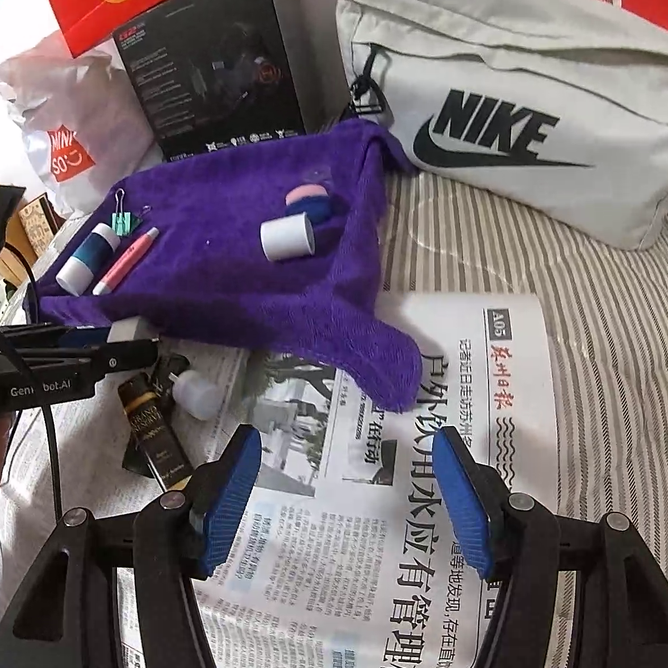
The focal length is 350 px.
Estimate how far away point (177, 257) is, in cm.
26.9
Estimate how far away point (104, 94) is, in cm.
27.3
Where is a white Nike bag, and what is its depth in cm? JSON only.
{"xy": [537, 93], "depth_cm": 16.2}
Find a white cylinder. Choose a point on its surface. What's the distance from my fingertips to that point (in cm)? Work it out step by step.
Where the fingertips would meet: at (350, 438), depth ≈ 12.9 cm
White cylinder: at (284, 237), depth ≈ 22.0 cm
Ahead = object depth - fingertip depth = 22.0 - 12.9 = 9.1 cm
Right of the fingertips ≈ -4.2 cm
Down from the fingertips ≈ -10.6 cm
Total distance = sqrt(ahead^2 + right^2 + down^2) = sqrt(9.1^2 + (-4.2)^2 + (-10.6)^2) = 14.6 cm
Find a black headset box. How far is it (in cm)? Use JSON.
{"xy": [218, 62], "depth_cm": 27.4}
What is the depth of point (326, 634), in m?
0.109
